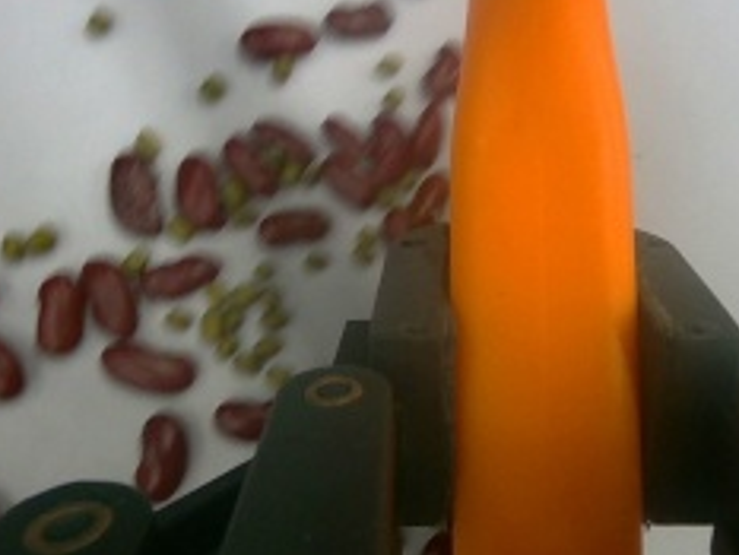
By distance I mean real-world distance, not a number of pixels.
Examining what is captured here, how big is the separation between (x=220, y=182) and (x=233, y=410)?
47 millimetres

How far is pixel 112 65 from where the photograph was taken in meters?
0.152

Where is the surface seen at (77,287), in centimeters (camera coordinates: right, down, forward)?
(-5.5, 0.2, 14.1)

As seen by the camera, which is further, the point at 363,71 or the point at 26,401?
the point at 363,71

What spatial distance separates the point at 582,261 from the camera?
66 mm

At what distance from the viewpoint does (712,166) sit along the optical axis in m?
0.176

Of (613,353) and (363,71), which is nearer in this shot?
(613,353)

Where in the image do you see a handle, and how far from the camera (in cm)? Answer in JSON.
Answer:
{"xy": [543, 290], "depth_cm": 6.6}

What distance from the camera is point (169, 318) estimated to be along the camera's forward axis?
0.143m

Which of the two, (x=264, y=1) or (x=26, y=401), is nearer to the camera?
(x=26, y=401)

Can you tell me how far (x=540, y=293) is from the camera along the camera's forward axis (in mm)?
66

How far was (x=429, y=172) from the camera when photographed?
16.0 cm

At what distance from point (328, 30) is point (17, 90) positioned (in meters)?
0.064

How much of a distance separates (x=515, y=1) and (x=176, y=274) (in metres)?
0.096

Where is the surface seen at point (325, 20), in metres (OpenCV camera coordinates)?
(-0.009, -0.059, 0.162)

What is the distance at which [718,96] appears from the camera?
18.1cm

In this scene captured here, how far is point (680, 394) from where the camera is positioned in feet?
0.208

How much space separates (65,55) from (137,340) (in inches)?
2.37
